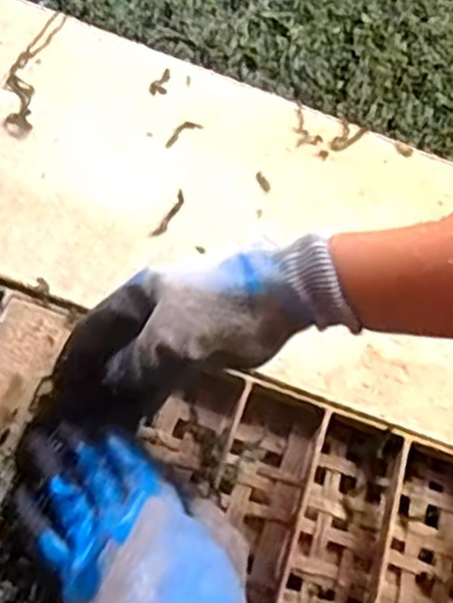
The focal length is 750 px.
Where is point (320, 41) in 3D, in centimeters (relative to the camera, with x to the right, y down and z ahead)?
(8.7, -24.1, 66.5)

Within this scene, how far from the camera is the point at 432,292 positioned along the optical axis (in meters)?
0.400

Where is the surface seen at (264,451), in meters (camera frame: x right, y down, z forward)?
(0.028, 0.104, 0.549)

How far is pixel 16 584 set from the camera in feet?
1.576

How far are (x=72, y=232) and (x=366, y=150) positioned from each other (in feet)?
0.833

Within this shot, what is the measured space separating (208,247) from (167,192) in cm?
5.4

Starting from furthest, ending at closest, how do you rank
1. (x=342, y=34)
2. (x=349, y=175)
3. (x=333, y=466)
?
(x=342, y=34) → (x=349, y=175) → (x=333, y=466)

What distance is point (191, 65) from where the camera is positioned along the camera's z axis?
623 mm

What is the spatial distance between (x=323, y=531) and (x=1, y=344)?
25.1 centimetres

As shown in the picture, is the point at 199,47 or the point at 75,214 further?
the point at 199,47

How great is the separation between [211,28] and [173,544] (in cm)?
43.2

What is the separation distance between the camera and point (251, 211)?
588mm

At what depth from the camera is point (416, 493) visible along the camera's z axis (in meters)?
0.547

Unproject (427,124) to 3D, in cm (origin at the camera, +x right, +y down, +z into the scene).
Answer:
(18.0, -15.8, 64.9)

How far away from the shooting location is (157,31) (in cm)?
63.7

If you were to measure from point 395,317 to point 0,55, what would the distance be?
0.393 meters

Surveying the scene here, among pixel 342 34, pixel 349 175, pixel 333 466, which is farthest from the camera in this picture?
pixel 342 34

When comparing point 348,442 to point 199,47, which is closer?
point 348,442

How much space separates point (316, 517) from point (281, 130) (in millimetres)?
299

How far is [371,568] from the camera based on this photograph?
1.724 feet

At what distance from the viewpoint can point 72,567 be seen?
17.89 inches

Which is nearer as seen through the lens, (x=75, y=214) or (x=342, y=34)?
(x=75, y=214)

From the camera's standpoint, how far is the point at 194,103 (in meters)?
0.610
